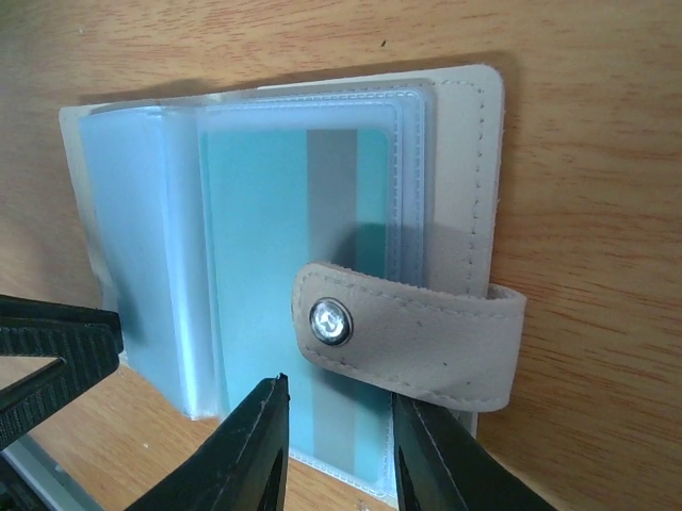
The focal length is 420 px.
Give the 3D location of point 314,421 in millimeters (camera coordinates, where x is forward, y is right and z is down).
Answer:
(108, -6, 44)

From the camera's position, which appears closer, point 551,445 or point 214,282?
point 551,445

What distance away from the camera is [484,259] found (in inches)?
3.13

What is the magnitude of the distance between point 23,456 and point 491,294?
14.66 inches

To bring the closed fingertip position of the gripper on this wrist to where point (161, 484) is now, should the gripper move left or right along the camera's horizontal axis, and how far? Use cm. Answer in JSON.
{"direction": "left", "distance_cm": 2.4}

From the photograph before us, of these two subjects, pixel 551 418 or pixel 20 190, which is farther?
pixel 20 190

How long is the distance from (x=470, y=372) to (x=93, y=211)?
146 mm

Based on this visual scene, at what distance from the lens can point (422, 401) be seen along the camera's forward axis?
3.07 inches

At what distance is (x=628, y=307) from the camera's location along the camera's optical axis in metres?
0.07

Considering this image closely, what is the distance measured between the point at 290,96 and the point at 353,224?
0.110 feet

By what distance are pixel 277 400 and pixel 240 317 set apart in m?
0.04

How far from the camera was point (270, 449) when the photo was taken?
82mm

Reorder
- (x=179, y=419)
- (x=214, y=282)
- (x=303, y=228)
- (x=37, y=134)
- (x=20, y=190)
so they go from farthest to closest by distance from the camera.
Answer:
(x=20, y=190), (x=37, y=134), (x=179, y=419), (x=214, y=282), (x=303, y=228)

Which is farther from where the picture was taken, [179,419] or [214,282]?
[179,419]

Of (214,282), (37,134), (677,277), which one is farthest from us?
(37,134)

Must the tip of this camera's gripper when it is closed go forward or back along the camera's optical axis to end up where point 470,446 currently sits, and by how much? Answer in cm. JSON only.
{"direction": "back", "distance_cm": 3.3}

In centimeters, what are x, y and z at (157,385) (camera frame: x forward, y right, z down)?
(14.6, -6.4, 4.7)

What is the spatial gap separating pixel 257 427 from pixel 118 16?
14.1cm

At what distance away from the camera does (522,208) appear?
79mm

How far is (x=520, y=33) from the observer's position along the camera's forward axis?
0.07 metres

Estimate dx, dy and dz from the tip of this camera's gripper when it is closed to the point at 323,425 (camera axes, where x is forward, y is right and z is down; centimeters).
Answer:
(1.2, -0.4, 1.0)

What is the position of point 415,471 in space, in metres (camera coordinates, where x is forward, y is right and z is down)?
(0.078, 0.014, 0.041)

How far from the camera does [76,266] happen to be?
0.19 metres

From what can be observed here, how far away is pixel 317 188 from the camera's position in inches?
3.63

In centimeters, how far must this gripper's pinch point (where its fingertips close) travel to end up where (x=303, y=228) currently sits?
4.0

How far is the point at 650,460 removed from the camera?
74 mm
